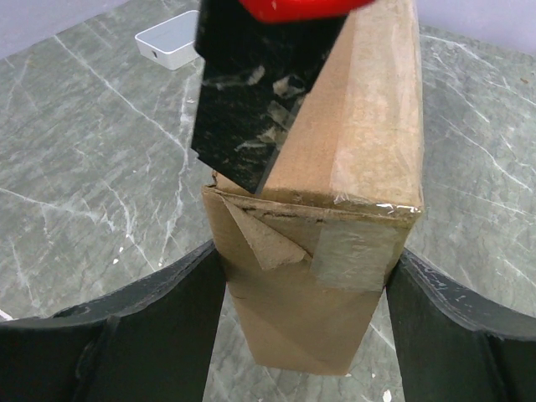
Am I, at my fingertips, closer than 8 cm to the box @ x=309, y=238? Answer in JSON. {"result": true}
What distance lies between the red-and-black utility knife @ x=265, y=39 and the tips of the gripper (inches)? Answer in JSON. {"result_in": 4.1}
